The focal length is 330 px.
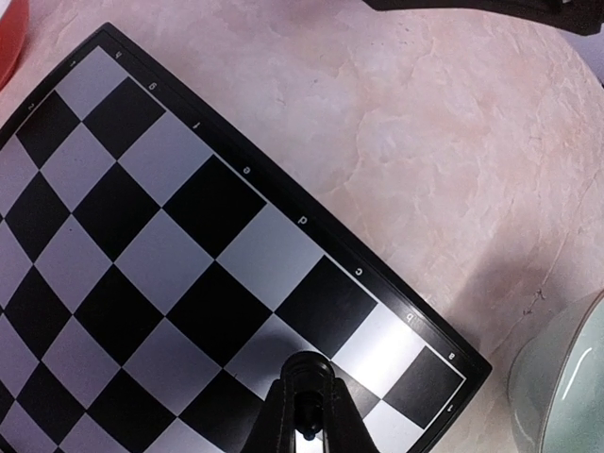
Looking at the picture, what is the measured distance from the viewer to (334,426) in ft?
0.222

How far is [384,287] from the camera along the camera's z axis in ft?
0.457

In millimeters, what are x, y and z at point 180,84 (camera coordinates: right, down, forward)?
(-57, -67, 139)

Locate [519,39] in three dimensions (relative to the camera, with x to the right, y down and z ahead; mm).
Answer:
(176, -153, 201)

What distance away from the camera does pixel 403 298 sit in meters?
0.140

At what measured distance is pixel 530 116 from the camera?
0.619ft

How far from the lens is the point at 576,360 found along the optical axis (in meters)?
0.100

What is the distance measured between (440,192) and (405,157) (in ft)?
0.088

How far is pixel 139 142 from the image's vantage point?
132mm

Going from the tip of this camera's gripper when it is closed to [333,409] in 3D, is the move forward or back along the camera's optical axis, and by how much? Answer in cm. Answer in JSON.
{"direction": "back", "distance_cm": 2.0}

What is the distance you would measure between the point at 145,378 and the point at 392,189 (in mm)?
145

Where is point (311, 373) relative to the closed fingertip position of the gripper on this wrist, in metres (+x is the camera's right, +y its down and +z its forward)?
(0.001, -0.007, 0.000)

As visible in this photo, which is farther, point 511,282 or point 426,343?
point 511,282

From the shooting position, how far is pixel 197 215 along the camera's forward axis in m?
0.132

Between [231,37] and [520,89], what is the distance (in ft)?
0.652

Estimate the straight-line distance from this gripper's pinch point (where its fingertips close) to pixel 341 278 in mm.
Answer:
54

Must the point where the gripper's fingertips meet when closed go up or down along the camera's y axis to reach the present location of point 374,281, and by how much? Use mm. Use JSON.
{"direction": "up", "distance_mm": 27}

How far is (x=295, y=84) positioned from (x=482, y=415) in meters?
0.216

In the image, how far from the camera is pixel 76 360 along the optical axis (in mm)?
115

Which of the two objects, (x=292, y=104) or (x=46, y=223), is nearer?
(x=46, y=223)

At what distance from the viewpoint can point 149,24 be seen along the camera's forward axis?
0.158m

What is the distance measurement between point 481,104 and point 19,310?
0.925ft

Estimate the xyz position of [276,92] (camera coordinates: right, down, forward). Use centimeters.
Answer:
(-1.4, -7.0, 16.2)

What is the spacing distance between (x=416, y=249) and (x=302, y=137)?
0.080 meters

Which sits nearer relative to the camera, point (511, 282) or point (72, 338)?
point (72, 338)
